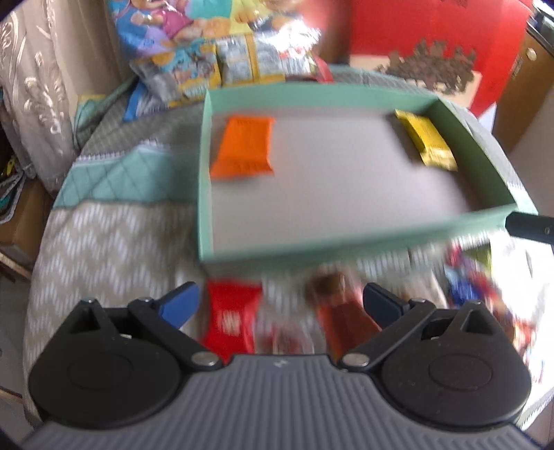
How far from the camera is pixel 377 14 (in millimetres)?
329

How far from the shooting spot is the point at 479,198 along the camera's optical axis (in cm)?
29.9

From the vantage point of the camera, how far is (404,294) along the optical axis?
0.672 feet

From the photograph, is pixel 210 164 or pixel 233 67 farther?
pixel 233 67

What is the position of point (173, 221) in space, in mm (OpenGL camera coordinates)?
(-112, 1, -256)

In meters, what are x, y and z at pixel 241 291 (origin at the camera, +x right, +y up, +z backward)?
(-0.033, -0.059, -0.214)

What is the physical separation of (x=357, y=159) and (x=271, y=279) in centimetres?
19.4

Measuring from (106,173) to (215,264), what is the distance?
0.740 feet

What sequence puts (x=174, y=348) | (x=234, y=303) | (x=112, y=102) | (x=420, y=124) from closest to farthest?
(x=174, y=348)
(x=234, y=303)
(x=420, y=124)
(x=112, y=102)

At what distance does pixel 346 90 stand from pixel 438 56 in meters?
0.298

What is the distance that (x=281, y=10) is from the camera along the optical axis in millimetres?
308

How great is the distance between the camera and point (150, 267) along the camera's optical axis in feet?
0.761

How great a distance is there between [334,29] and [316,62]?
0.081m

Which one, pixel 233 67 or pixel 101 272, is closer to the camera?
pixel 101 272

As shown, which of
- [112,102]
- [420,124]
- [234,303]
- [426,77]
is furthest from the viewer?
[426,77]

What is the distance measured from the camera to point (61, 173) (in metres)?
0.424

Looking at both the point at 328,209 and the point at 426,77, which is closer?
the point at 328,209

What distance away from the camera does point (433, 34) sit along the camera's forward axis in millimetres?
345

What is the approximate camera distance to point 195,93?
0.363 metres

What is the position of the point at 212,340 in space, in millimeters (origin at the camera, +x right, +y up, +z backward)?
(-53, -95, -187)

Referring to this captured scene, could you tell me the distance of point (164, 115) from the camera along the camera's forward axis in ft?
1.176

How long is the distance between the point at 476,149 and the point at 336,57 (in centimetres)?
32.0

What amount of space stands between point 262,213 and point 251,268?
7.6 cm
